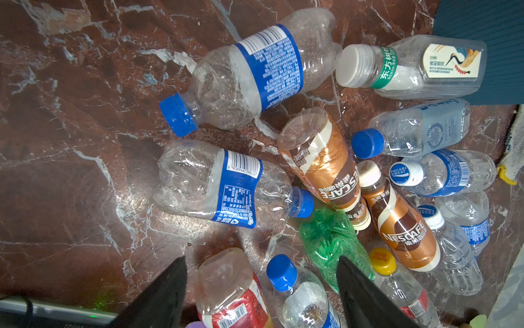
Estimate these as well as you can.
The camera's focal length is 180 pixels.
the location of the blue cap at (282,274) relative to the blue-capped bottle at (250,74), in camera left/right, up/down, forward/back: 1.2 inches to the right, 6.7 inches down and 2.3 inches forward
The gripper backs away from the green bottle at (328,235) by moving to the left.
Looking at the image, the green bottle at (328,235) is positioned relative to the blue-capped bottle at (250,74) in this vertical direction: down.
